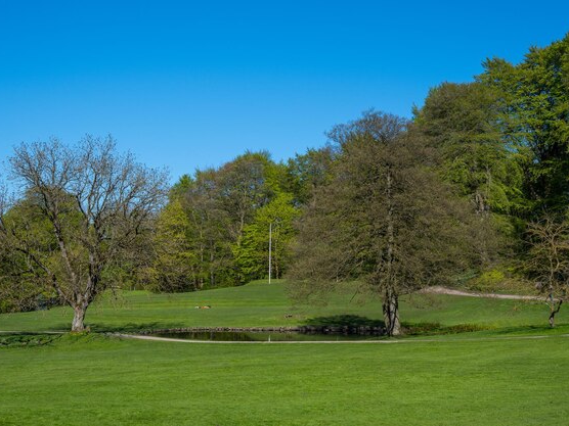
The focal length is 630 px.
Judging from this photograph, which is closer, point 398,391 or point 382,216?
point 398,391

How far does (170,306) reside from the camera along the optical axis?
5572 cm

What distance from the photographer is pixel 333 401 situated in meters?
12.8

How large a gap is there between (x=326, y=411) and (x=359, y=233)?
2342cm

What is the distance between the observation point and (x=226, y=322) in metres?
46.4

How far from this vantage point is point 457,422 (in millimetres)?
10656

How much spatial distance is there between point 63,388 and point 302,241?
84.3 ft

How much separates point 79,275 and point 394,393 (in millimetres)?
23720

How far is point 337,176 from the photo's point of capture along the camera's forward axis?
121 feet

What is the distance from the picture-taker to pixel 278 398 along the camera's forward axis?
1323 cm

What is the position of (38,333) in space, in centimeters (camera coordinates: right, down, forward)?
(-1444, 709, 3694)

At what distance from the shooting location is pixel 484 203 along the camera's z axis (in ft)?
192

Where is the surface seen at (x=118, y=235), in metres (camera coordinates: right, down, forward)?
(-8.81, 1.19, 33.39)

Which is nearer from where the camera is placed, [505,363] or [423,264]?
[505,363]

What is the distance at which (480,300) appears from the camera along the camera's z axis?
1832 inches

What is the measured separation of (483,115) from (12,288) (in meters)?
42.0

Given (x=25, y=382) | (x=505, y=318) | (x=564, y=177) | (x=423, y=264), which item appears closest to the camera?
(x=25, y=382)

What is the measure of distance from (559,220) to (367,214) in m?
24.0

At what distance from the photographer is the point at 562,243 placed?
99.3ft

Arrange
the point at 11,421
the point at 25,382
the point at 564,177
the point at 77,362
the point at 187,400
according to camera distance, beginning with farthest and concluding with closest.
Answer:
the point at 564,177, the point at 77,362, the point at 25,382, the point at 187,400, the point at 11,421

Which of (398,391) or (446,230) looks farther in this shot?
(446,230)

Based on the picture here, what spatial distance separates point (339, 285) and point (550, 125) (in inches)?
1119

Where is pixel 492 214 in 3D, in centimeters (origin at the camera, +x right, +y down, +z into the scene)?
(1773, 9, 5411)
